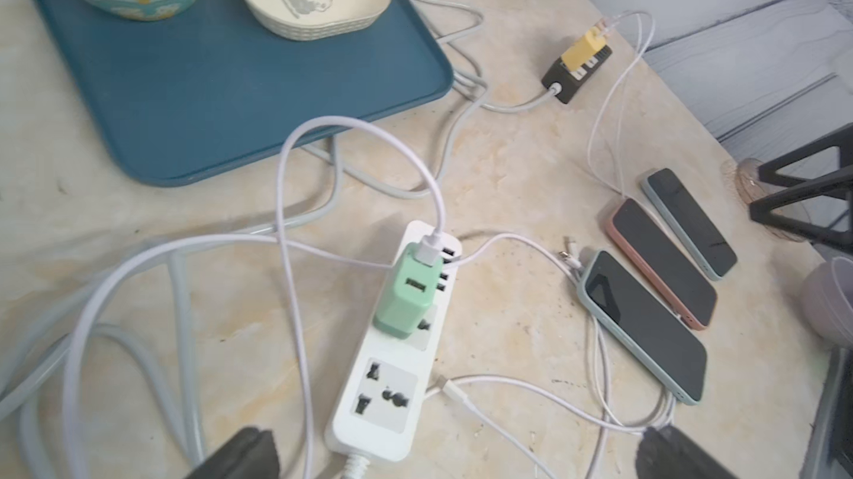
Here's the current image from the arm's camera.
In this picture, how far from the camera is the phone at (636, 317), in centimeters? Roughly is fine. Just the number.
38
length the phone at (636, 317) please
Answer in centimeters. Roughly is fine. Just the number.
15
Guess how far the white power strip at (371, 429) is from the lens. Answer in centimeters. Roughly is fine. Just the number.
23
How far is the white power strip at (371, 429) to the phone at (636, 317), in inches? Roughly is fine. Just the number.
11
